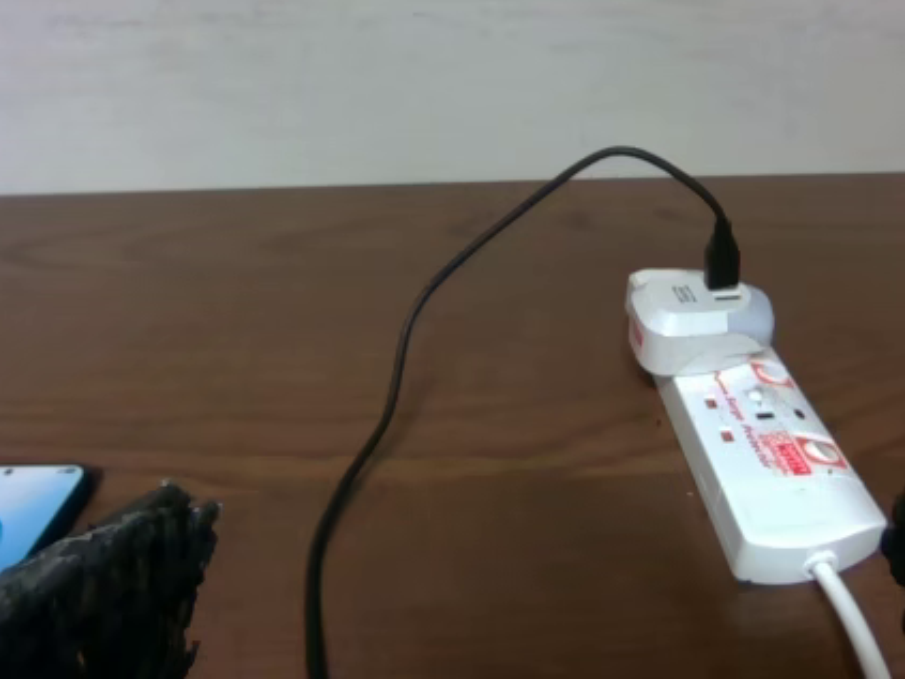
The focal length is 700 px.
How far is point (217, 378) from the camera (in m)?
0.386
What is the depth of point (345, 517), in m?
0.305
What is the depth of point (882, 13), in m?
0.572
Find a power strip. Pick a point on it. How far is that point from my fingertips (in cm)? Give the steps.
Where the fingertips would meet: at (525, 545), depth: about 9.5 cm
Power strip: at (796, 517), depth: about 27.4 cm
Ahead = object depth - fingertip depth = 27.4 - 9.5 = 17.9 cm
Right of the fingertips: about 10.7 cm
Down from the fingertips: about 5.5 cm
Total distance = sqrt(ahead^2 + right^2 + down^2) = sqrt(17.9^2 + 10.7^2 + 5.5^2) = 21.6 cm
